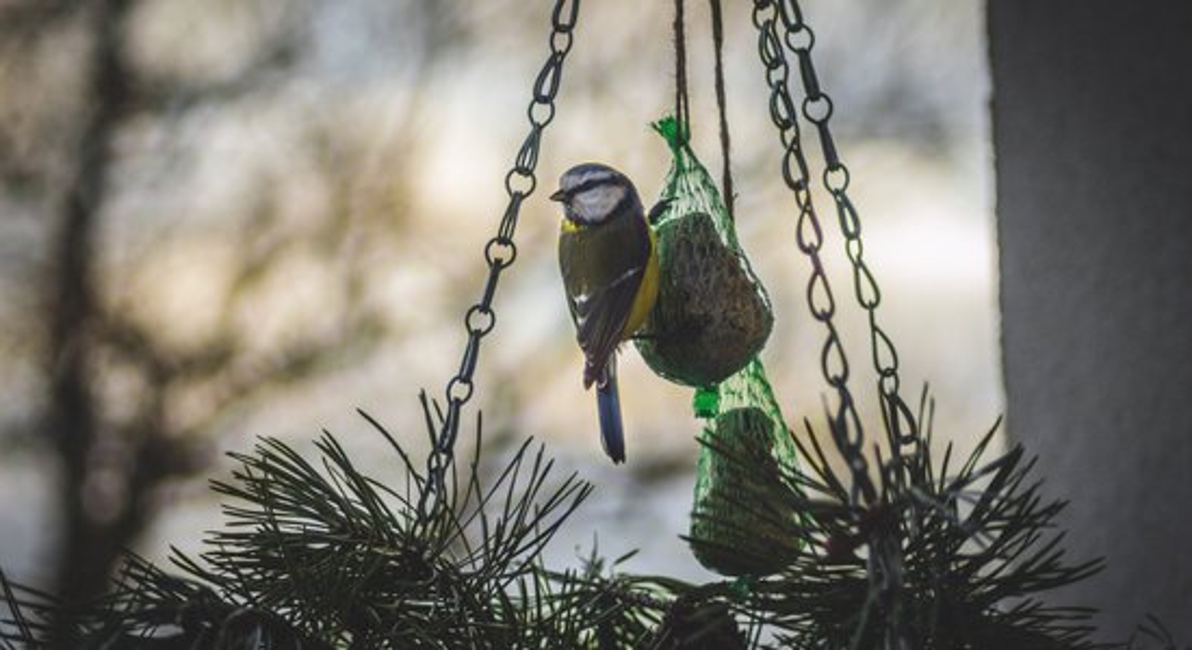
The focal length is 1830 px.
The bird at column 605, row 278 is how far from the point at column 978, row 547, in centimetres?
22.1 centimeters
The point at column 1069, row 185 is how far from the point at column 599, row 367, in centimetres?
19.7 centimeters
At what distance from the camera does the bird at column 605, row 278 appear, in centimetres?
68.2 centimeters
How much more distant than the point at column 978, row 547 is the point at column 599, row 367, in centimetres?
17.1 centimeters
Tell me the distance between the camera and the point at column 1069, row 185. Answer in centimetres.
70.7 centimeters
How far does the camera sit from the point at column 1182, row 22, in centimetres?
65.7 centimeters
